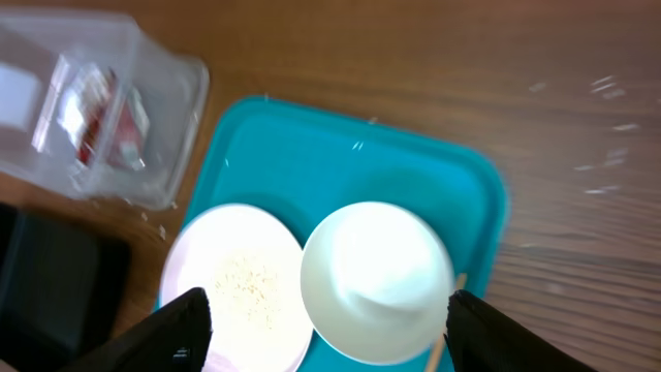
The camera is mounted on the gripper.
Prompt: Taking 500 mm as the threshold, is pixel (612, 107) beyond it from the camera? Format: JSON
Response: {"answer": false}

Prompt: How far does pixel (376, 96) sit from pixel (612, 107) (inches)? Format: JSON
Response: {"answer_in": 7.4}

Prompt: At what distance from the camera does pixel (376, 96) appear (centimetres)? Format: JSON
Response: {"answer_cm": 32.9}

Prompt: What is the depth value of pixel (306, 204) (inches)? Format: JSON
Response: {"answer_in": 13.4}

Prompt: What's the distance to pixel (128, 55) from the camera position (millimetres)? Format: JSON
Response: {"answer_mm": 320}

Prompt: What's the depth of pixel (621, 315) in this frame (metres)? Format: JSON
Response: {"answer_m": 0.234}

